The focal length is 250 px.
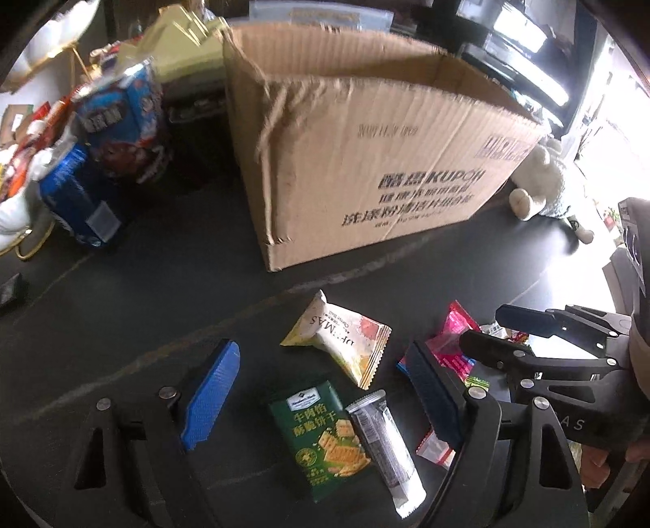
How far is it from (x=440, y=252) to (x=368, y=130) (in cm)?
17.3

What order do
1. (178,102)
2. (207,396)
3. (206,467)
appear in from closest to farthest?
1. (207,396)
2. (206,467)
3. (178,102)

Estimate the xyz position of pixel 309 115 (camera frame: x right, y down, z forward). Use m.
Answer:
(-0.004, -0.058, 0.077)

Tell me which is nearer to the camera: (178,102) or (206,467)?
(206,467)

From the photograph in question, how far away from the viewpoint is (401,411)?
164mm

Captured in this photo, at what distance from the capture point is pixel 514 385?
8.7 centimetres

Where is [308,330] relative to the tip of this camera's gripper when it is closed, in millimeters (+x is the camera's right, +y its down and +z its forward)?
(-9, 0, 25)

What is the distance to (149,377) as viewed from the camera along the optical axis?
0.147 meters

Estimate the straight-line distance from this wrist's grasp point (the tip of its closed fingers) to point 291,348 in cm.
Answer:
5.3

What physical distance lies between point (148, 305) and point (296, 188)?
0.158m

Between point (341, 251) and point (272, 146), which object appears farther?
point (341, 251)

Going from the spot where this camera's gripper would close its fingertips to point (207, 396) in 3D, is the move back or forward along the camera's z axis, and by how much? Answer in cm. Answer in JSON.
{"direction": "back", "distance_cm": 5.1}

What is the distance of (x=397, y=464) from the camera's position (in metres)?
0.132

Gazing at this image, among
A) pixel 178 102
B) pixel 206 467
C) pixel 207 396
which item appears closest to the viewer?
pixel 207 396

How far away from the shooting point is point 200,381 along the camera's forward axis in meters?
0.080

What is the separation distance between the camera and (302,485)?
0.433 feet

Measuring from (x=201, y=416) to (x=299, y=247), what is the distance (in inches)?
4.96

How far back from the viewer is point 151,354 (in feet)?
0.507

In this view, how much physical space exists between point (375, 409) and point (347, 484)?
0.066 metres

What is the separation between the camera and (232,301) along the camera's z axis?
183 millimetres

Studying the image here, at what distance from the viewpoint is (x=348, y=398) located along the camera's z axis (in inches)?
6.47

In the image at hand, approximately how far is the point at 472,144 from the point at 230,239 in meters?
0.199

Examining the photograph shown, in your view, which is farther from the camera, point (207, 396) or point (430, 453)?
point (430, 453)

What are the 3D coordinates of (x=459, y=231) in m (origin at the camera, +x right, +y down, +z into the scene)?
(0.153, -0.050, 0.245)

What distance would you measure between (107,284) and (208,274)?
0.363ft

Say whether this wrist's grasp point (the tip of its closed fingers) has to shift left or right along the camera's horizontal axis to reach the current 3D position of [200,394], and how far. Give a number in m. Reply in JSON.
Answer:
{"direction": "left", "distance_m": 0.043}

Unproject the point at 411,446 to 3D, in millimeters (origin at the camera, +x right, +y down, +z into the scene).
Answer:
(69, 132, 151)
